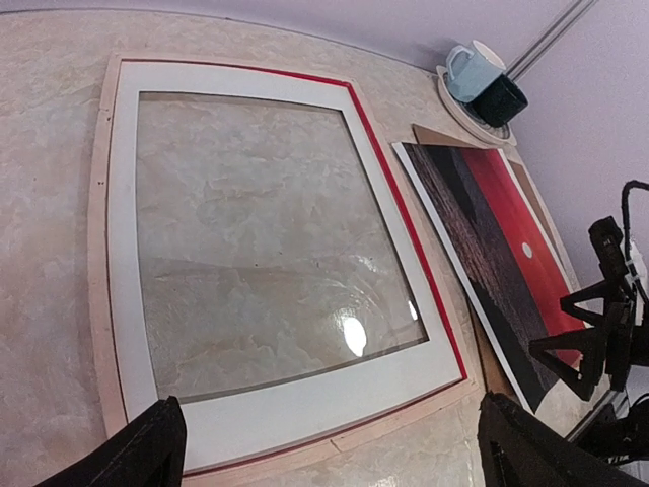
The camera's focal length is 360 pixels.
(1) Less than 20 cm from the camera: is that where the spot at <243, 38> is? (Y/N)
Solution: N
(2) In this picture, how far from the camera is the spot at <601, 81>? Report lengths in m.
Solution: 0.541 m
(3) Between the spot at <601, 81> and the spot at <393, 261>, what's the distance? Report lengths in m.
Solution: 0.644 m
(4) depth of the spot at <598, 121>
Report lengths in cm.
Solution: 56.3 cm
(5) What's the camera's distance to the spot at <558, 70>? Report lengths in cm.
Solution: 63.3 cm
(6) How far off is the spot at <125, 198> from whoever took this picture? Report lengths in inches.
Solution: 10.8 in
